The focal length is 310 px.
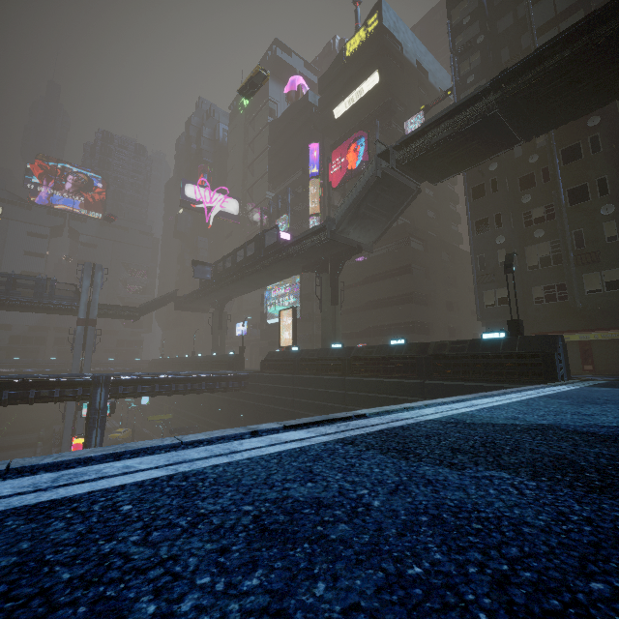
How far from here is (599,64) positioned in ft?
46.0

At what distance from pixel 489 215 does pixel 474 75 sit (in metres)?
12.9

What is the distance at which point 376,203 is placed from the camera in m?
24.4

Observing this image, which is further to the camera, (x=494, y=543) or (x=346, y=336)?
(x=346, y=336)

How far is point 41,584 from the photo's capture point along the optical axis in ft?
3.62

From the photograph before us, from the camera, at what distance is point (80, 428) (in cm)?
4103

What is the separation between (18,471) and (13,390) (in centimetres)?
2664

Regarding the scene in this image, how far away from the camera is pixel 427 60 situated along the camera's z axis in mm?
43969

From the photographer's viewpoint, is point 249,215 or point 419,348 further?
point 249,215

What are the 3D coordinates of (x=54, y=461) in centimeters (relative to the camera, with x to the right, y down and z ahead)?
(-202, 121, 245)

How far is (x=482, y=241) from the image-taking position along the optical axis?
2475 cm

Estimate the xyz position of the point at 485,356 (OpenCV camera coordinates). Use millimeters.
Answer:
(8543, 2283, 15062)

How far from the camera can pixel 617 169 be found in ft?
63.2

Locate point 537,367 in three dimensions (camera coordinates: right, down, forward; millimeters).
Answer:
(9768, 2468, 13273)

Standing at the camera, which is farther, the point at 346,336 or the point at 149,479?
the point at 346,336

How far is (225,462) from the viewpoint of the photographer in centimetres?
246

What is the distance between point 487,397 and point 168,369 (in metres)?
56.2

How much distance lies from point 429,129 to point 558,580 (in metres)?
22.3

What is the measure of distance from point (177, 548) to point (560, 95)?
22823mm

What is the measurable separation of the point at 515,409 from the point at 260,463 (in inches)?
187

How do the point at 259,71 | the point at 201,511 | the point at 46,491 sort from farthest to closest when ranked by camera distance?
the point at 259,71 > the point at 46,491 > the point at 201,511

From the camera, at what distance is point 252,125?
75.4 m

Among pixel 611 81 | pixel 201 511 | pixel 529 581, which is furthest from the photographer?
pixel 611 81
